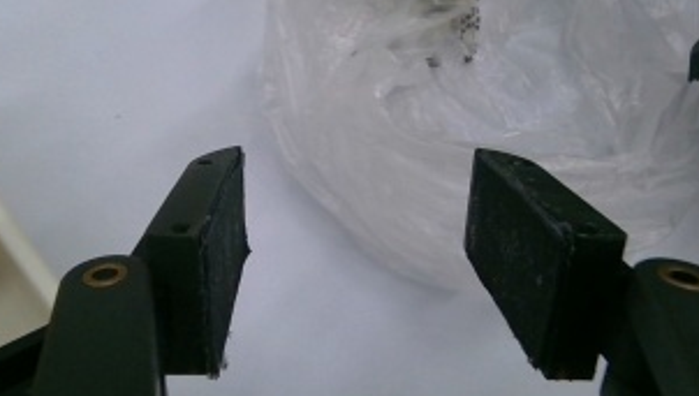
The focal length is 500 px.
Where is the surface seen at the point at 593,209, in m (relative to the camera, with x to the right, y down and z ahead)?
(0.039, 0.002, 0.084)

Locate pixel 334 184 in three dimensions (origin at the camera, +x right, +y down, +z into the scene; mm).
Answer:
(-7, -6, 216)

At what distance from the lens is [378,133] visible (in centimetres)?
19.7

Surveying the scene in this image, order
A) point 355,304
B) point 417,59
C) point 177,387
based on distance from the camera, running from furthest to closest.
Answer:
point 417,59, point 355,304, point 177,387

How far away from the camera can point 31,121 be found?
0.207m

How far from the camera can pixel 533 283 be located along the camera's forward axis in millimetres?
84

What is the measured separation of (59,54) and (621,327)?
9.61 inches

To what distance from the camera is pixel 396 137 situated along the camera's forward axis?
0.194 meters

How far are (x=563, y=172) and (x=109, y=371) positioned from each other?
0.935ft

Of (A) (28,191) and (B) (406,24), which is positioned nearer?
(A) (28,191)

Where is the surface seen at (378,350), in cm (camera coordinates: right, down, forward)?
(1.2, 6.6, 22.1)

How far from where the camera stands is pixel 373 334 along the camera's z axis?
22.3cm

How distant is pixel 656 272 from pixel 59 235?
0.200 m

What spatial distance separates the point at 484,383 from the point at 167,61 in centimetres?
21.2

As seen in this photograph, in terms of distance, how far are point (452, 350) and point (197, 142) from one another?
15.0 cm

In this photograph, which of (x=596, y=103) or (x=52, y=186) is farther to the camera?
(x=596, y=103)

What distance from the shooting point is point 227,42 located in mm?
256

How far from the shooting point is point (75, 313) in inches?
2.37

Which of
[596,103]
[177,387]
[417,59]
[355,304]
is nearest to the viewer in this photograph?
[177,387]

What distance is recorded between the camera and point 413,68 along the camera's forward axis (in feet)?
0.923

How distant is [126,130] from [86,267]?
6.64 inches

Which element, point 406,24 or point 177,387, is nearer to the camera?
point 177,387

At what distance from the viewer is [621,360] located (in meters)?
0.074
